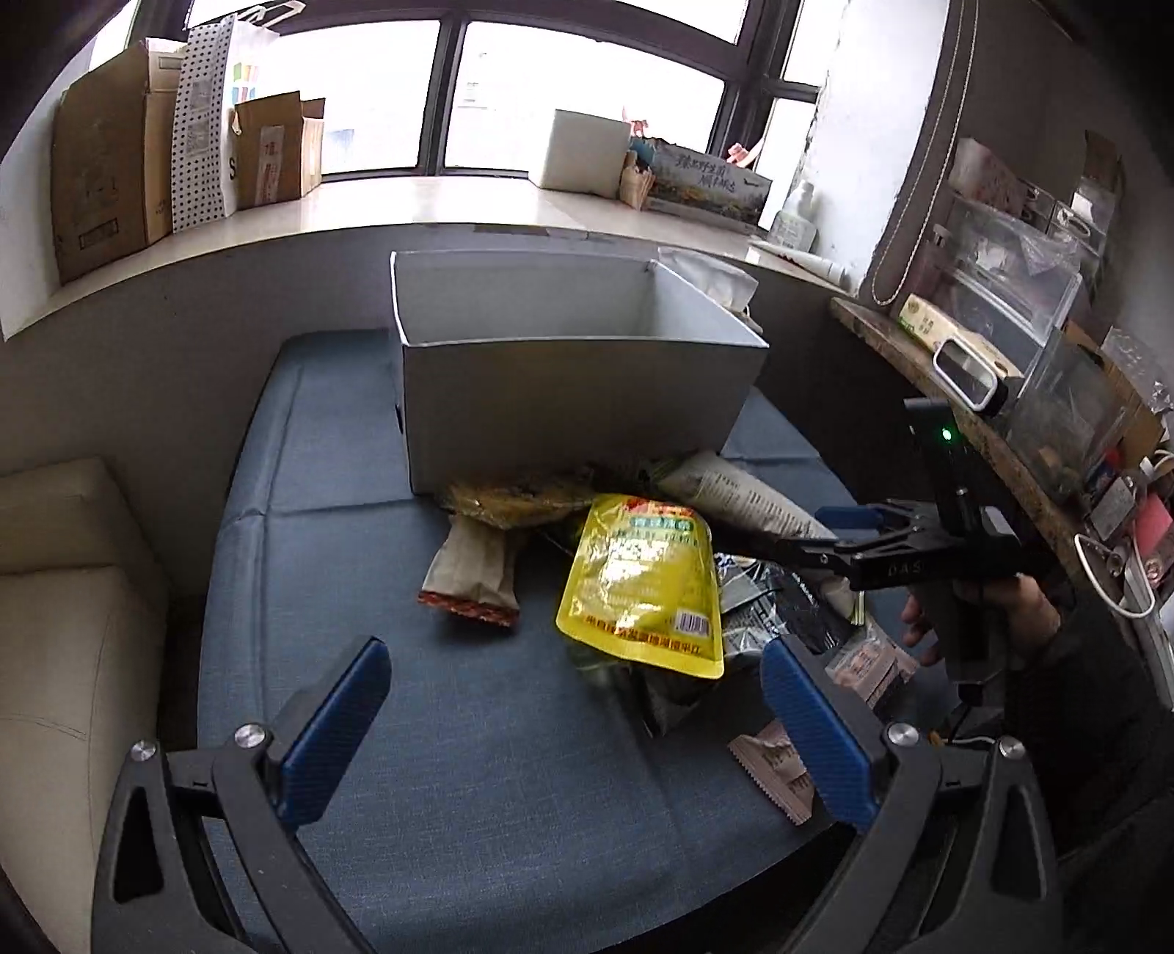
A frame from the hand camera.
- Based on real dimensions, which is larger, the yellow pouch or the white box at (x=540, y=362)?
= white box
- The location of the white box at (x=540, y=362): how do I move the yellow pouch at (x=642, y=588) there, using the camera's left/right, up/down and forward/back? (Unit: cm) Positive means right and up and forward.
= [-5.8, 13.4, 3.7]
